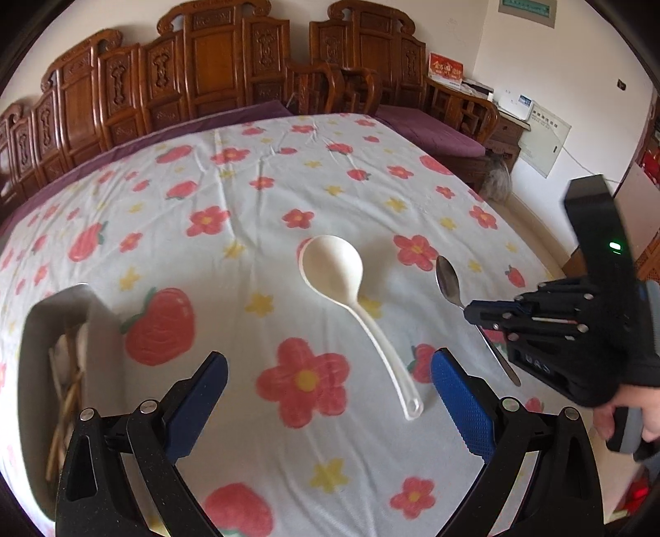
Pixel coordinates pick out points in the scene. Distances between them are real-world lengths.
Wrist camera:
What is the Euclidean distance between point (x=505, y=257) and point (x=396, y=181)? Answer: Around 19.6 cm.
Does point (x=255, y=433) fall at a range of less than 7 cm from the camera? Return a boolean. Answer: false
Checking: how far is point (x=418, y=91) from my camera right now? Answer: Around 110.6 cm.
